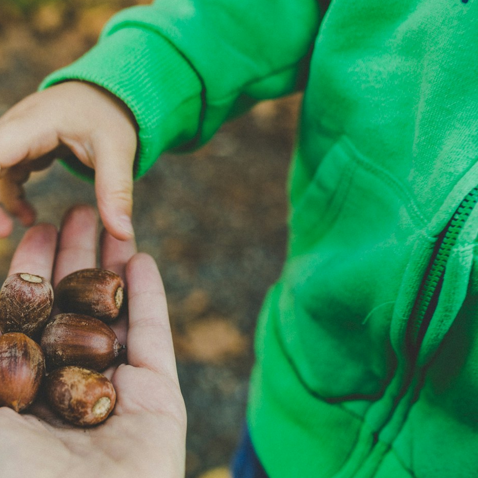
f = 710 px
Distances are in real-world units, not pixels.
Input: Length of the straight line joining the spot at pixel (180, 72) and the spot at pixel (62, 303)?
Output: 10.8 cm
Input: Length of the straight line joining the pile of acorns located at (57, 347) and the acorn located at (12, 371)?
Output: 3.2 cm
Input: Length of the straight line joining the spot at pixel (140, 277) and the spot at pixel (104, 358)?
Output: 3.4 cm
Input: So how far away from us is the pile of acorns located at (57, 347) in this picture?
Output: 28.1 cm
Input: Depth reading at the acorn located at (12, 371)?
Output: 25.0 cm
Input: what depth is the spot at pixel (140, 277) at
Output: 28.2 cm
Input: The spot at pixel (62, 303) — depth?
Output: 29.5 cm
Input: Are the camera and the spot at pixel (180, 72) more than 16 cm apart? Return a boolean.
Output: true
